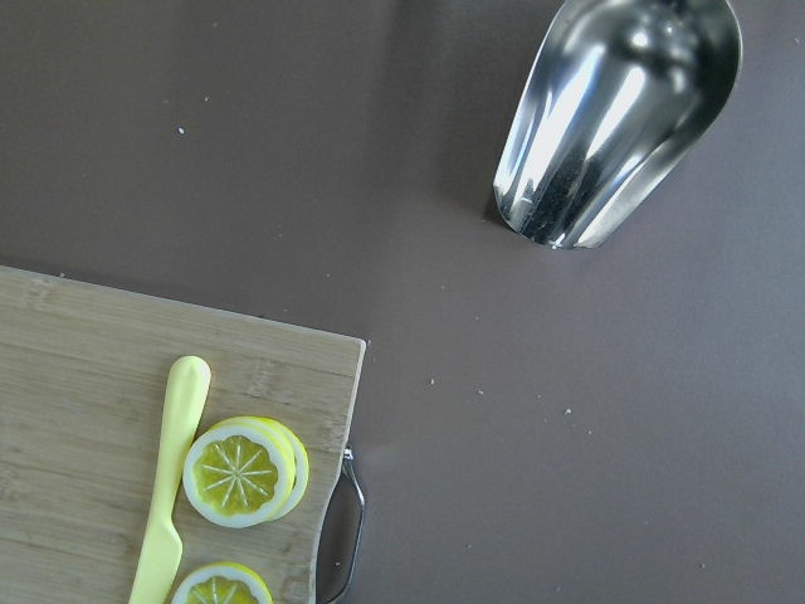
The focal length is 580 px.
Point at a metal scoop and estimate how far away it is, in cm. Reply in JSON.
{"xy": [616, 113], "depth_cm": 30.6}
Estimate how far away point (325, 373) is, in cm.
32.7
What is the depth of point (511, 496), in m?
0.342
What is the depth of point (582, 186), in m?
0.312
